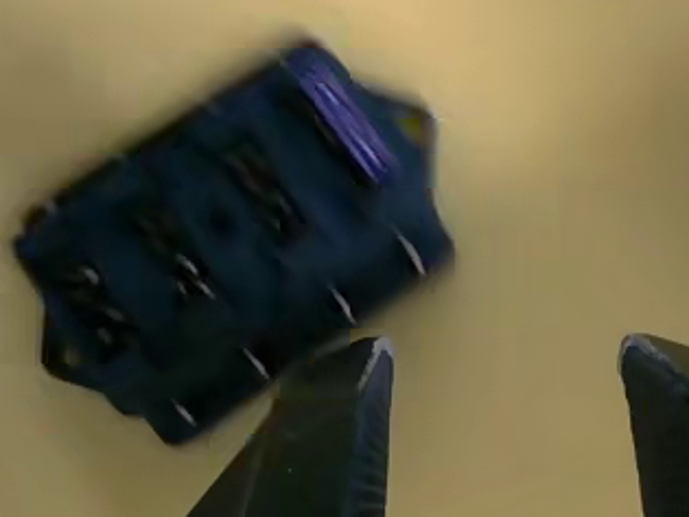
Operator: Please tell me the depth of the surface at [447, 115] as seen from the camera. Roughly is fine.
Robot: Around 16 cm.
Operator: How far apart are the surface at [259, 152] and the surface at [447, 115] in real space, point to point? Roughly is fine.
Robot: Around 4 cm.
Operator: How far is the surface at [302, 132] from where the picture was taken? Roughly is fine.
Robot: Around 14 cm.
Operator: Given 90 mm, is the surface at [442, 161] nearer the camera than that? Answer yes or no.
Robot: No.
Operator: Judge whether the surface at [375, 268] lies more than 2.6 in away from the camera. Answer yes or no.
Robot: Yes.
